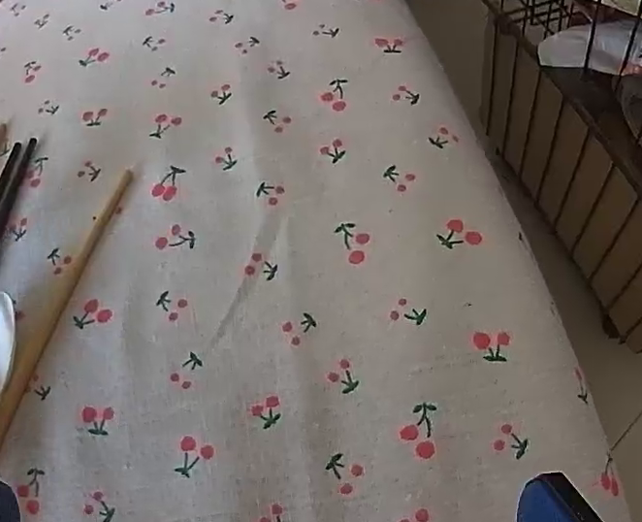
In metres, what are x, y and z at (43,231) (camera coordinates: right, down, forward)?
(-0.127, -0.015, 0.254)

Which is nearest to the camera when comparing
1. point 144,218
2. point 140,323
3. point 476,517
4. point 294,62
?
point 476,517

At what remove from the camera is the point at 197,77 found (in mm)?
283

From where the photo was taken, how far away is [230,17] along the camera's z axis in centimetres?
29.9

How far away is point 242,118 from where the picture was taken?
0.267 m

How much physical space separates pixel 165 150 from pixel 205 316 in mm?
86

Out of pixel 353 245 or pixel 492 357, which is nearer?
pixel 492 357

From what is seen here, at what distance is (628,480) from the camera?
1.532ft

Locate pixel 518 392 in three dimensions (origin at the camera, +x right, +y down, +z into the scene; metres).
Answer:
(0.070, 0.045, 0.198)

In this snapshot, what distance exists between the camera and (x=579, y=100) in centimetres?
37.9

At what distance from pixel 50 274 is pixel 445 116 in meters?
0.187

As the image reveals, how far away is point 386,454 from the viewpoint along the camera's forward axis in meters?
0.193

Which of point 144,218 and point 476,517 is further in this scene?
point 144,218

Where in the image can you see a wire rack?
(606,209)

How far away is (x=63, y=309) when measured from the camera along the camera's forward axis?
0.235 metres

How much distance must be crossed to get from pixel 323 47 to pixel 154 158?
0.321ft

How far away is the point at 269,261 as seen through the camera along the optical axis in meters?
0.234

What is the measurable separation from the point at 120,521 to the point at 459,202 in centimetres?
17.7
